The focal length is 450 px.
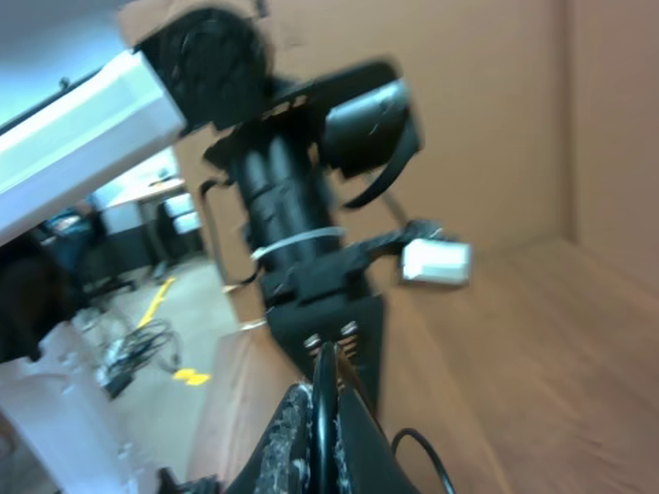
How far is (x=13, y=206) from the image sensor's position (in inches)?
10.74

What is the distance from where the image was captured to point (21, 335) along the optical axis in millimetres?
309

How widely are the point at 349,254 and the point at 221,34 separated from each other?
0.14 metres

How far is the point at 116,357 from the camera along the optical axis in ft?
9.07

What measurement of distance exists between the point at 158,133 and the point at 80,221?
11.802 ft

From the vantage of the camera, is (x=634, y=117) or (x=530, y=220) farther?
(x=530, y=220)

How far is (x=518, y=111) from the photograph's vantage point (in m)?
0.91

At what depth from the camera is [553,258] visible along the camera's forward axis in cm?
92.6

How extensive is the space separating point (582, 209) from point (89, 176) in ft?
3.05

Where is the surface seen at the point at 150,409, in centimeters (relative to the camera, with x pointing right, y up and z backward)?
(-90.8, -82.5, -226.3)

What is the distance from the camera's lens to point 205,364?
2.47 metres

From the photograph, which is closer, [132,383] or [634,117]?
[634,117]

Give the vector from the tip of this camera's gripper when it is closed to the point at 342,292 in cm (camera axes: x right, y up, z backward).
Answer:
(0.6, 1.0, -14.6)

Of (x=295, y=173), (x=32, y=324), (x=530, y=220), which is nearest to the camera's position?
(x=295, y=173)

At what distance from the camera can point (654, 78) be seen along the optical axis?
0.64 meters

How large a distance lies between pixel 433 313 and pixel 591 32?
22.48 inches

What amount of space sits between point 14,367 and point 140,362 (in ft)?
8.55

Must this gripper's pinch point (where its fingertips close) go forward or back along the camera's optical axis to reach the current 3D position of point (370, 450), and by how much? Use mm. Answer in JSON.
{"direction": "back", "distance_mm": 29}

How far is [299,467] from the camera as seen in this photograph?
0.203 ft

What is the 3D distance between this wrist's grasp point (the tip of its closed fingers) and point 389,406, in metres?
0.62

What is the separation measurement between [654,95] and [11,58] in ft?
12.43

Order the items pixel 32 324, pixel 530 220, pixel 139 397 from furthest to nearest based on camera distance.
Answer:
pixel 139 397 > pixel 530 220 > pixel 32 324

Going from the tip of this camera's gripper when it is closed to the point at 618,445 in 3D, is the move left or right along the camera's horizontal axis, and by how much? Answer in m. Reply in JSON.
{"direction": "right", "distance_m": 0.340}

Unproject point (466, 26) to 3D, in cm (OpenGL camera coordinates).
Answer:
(26.2, 42.3, -84.4)

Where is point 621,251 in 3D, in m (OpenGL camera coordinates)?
(0.542, -0.009, -0.816)

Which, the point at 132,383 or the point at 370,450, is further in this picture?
the point at 132,383

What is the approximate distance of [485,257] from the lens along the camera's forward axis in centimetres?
100.9
